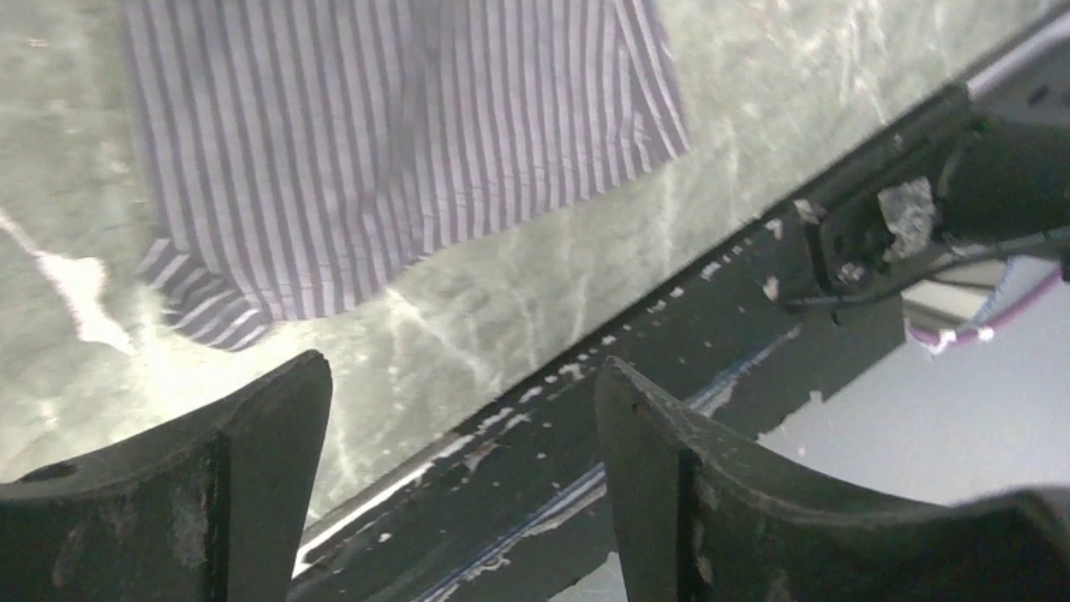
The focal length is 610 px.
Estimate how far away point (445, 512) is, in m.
0.273
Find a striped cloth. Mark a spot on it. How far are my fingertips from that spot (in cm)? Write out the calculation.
Where the fingertips would meet: pixel (460, 364), depth ≈ 14.9 cm
Striped cloth: pixel (393, 98), depth ≈ 21.0 cm
Ahead = object depth - fingertip depth = 21.0 - 14.9 = 6.1 cm
Right of the fingertips ≈ -2.6 cm
Down from the fingertips ≈ -8.4 cm
Distance = √(ahead² + right² + down²) = √(6.1² + (-2.6)² + (-8.4)²) = 10.7 cm
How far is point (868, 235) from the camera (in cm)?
30.6
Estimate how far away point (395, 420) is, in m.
0.250
